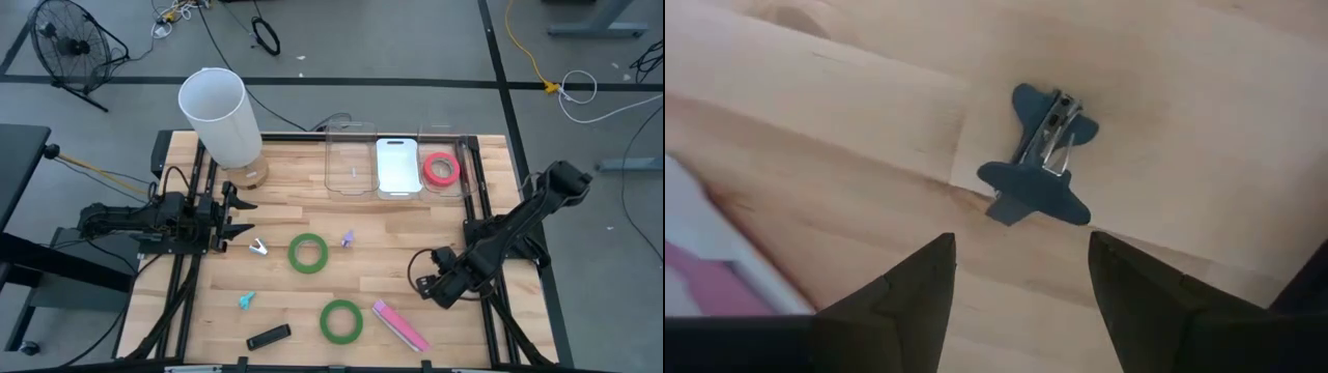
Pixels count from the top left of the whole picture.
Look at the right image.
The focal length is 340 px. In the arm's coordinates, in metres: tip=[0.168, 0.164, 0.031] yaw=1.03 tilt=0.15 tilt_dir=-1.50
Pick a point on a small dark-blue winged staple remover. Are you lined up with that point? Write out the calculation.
Small dark-blue winged staple remover: at (1035, 165)
Spot straight below the gripper: (1030, 193)
Error right in the picture ~ 0.001 m
Error up in the picture ~ 0.011 m
Picture right, in the arm's axes = (cos(yaw), sin(yaw)) = (cos(1.03), sin(1.03)) = (0.515, 0.857)
Picture up, in the arm's axes = (-sin(yaw), cos(yaw)) = (-0.857, 0.515)
Move = error right * picture right + error up * picture up = 0.001 * (0.515, 0.857) + 0.011 * (-0.857, 0.515) = (-0.009, 0.007) m
Goal = tip + move = (0.168, 0.164) + (-0.009, 0.007) = (0.159, 0.171) m
Length of the move = sqrt((-0.009)**2 + 0.007**2) = 0.011 m
Lined up (within 0.02 m)? 0.011 < 0.02, so yes
